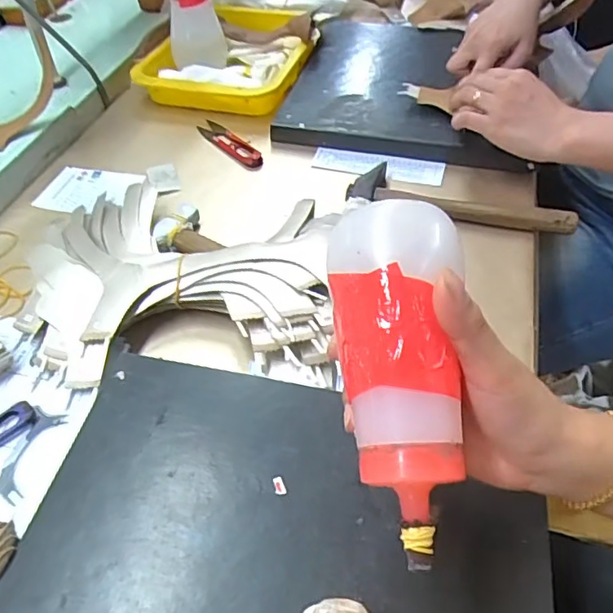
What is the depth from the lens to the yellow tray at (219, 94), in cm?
75.2
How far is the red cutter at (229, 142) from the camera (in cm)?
65.1
